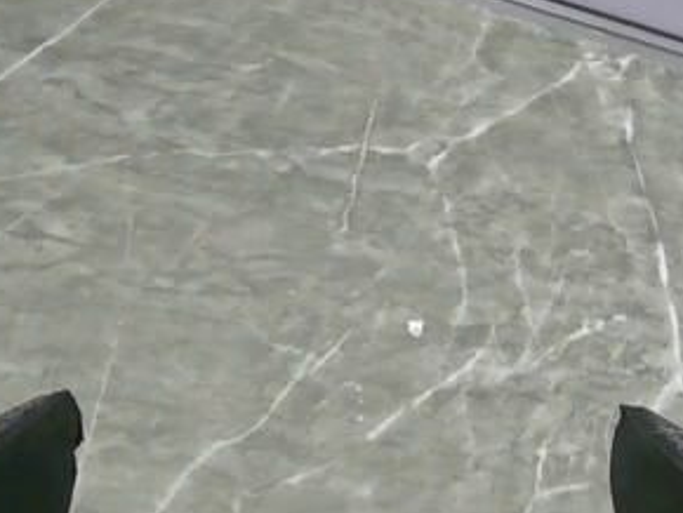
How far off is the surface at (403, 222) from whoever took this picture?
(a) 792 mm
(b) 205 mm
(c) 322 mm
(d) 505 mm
d
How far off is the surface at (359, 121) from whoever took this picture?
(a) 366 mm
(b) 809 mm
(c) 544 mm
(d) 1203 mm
c
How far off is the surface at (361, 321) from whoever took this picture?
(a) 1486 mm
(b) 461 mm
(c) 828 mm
b
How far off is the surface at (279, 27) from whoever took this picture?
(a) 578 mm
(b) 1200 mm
a
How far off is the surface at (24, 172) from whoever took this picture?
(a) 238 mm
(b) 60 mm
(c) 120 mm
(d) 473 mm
d
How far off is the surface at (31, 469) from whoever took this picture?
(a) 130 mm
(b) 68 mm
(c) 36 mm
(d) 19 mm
a
